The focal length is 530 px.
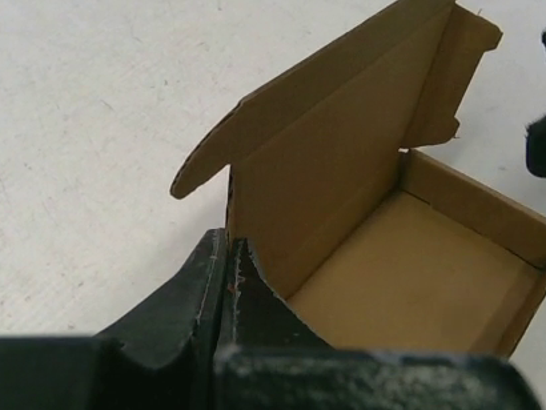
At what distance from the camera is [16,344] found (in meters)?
0.03

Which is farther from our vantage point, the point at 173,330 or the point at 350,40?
the point at 350,40

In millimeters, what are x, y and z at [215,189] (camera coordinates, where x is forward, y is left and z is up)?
(266, 30, 8)

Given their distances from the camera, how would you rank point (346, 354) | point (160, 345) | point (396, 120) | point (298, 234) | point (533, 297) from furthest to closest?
point (533, 297), point (396, 120), point (298, 234), point (160, 345), point (346, 354)

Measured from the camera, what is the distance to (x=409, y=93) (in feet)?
0.71

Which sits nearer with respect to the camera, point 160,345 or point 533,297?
point 160,345

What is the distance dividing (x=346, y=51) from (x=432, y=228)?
139 millimetres

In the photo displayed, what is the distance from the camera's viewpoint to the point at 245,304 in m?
0.09

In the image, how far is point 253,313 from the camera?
8.9cm

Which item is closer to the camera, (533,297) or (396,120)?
(396,120)

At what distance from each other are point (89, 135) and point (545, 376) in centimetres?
24.8

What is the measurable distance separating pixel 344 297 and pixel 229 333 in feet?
0.54

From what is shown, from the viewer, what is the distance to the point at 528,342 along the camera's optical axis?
0.797 feet

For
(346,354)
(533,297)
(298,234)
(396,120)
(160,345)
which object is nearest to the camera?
(346,354)

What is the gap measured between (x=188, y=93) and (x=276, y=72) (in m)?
0.05

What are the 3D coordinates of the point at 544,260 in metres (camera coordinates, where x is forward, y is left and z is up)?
(0.250, -0.126, -0.026)

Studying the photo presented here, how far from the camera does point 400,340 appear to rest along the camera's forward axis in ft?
0.76

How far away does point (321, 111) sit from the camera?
158 millimetres

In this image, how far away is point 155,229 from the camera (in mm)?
252

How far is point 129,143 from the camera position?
0.28 m

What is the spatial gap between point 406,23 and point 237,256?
0.336 feet

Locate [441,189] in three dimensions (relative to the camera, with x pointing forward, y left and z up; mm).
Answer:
(261, -82, 8)

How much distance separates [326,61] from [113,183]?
156 millimetres
